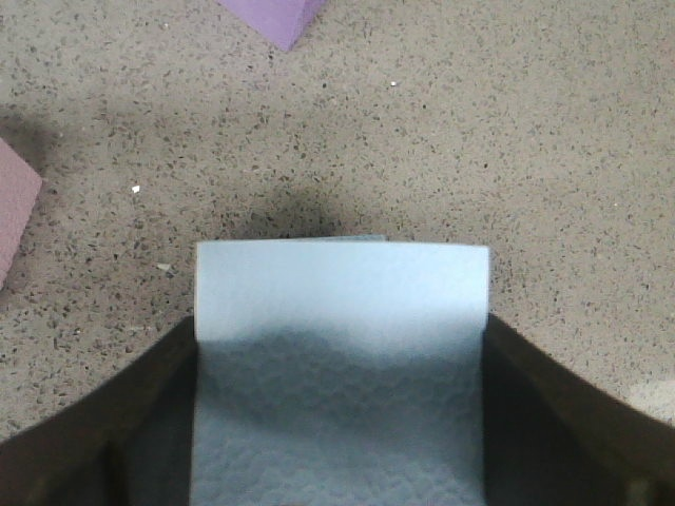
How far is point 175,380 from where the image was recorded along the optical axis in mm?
89

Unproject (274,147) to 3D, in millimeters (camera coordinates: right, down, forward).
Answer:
(-31, -40, 249)

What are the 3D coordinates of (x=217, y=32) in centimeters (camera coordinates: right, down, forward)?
(-5.8, -9.5, 25.1)

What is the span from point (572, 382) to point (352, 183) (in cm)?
18.2

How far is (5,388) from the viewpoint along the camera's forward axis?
0.20m

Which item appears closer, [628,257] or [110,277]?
[110,277]

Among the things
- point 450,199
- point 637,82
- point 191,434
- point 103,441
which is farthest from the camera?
point 637,82

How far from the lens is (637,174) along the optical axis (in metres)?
0.31

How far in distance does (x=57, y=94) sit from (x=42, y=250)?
0.224ft

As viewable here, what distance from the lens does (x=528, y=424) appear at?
0.09 meters

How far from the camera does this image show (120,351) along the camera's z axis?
0.22 meters

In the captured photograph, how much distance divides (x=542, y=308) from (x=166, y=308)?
19.0 centimetres

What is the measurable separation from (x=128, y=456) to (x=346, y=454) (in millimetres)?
46

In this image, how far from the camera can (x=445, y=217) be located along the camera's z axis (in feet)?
0.88

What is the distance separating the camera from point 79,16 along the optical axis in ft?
0.77

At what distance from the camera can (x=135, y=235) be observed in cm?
22.6

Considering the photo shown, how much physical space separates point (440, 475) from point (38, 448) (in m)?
0.07

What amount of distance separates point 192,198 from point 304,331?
14.8 cm

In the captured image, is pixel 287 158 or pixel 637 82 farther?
pixel 637 82

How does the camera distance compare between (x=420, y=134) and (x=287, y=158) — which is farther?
(x=420, y=134)

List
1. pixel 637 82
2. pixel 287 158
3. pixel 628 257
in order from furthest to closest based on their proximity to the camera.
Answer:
pixel 637 82
pixel 628 257
pixel 287 158

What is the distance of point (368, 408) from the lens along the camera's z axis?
10.3 centimetres

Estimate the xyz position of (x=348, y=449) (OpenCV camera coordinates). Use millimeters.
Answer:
(2, 43, 102)
